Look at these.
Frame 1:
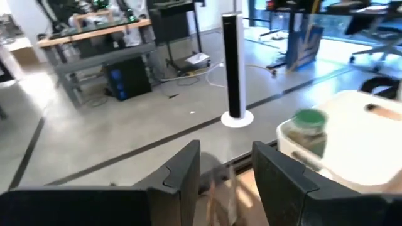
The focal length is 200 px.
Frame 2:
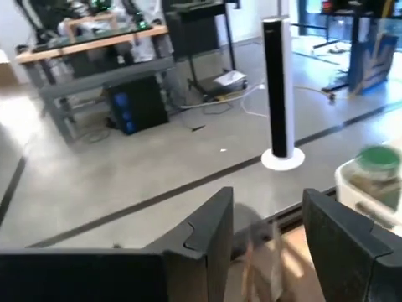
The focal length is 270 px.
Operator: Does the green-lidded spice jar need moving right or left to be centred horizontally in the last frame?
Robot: left
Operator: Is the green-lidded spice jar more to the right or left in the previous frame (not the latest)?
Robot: right
